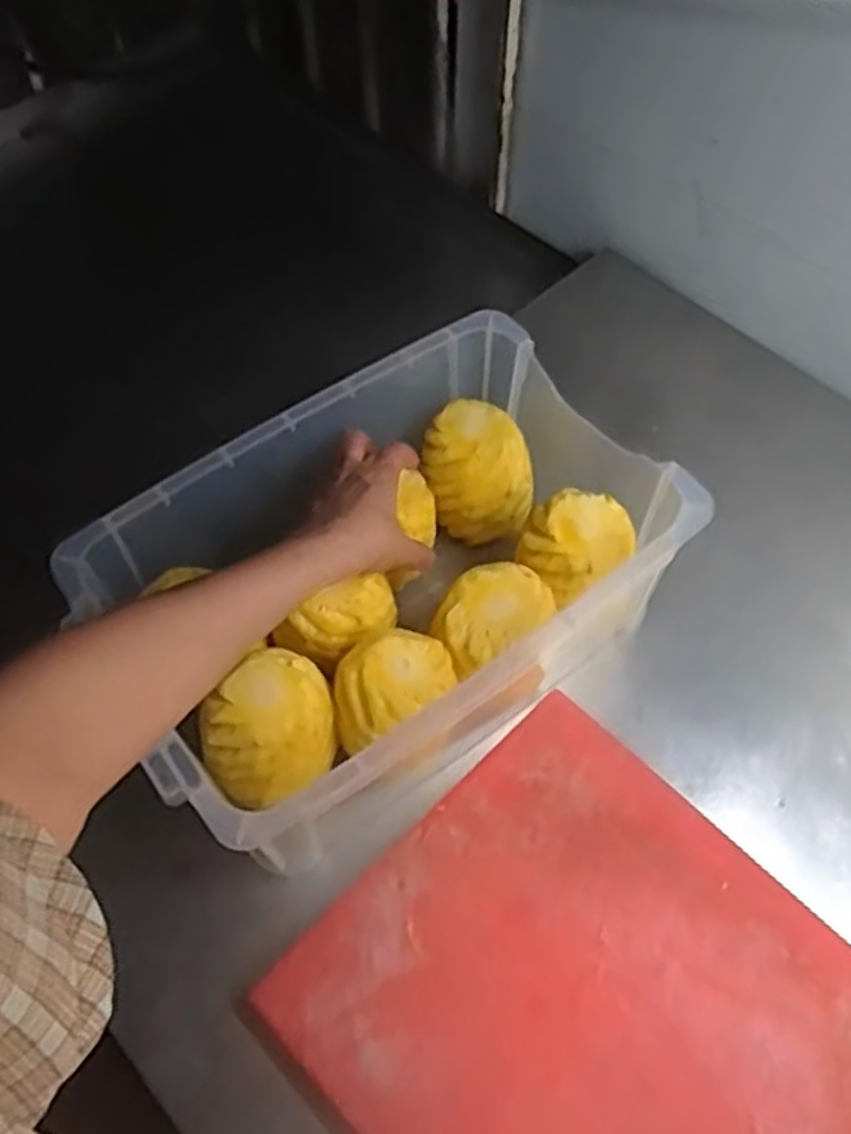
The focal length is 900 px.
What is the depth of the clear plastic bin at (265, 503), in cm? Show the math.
Endpoints: (166, 806), (654, 459)
Real size ≈ 43.0 cm
Size in the image = √((654 - 166)² + (806 - 459)²) = 599 px
Distance = focal length × real size / size in the image = 900 × 43.0 / 599 = 64.6 cm
